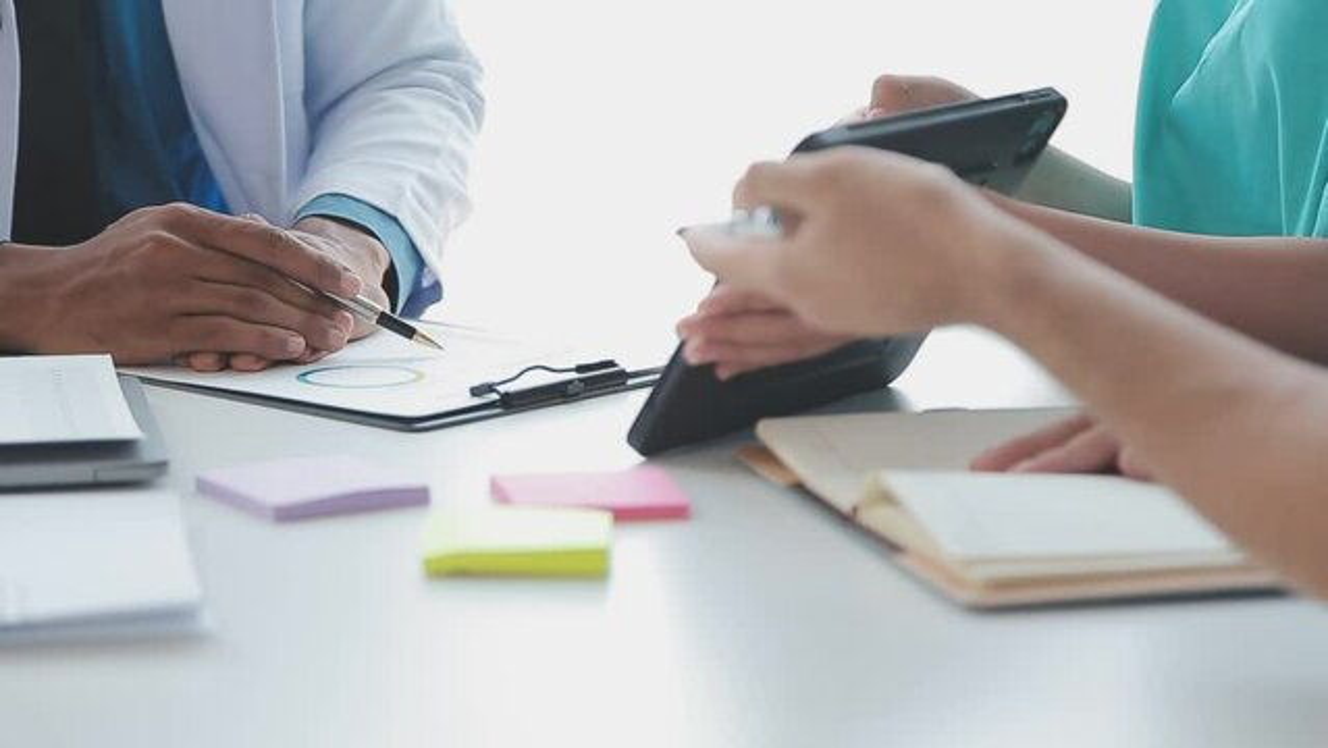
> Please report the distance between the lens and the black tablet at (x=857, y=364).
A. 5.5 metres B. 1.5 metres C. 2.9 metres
B. 1.5 metres
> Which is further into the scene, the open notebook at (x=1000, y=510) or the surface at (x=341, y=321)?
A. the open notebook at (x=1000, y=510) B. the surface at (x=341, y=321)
B. the surface at (x=341, y=321)
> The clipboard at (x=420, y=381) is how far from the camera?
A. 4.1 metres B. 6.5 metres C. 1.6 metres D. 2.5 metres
C. 1.6 metres
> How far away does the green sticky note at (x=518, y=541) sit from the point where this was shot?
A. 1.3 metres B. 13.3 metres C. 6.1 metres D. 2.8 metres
A. 1.3 metres
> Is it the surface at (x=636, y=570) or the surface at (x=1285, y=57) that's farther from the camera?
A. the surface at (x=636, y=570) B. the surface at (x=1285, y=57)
B. the surface at (x=1285, y=57)
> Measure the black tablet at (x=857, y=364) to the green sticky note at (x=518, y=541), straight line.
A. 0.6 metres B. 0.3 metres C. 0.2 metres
B. 0.3 metres
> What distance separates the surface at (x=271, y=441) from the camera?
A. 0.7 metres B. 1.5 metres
B. 1.5 metres
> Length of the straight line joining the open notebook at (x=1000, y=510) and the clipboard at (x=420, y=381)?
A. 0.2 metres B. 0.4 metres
B. 0.4 metres
